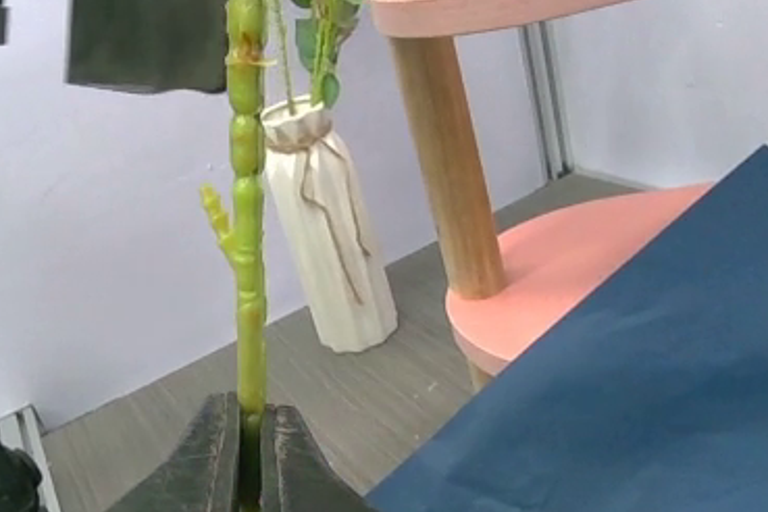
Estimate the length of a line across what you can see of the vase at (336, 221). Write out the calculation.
Actual span ≈ 7.8 cm
Endpoints: (285, 238), (366, 212)
Span in pixels = sqrt((366 - 285)^2 + (238 - 212)^2) = 85 px
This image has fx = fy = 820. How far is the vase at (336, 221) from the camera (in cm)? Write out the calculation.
Distance = focal length * actual span / span in pixels = 820 * 7.8 / 85 = 75.2 cm
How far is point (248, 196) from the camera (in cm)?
12.2
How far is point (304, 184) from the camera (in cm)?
71.5
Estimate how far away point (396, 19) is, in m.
0.326
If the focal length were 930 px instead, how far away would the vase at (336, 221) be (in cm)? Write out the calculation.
Distance = focal length * actual span / span in pixels = 930 * 7.8 / 85 = 85.3 cm
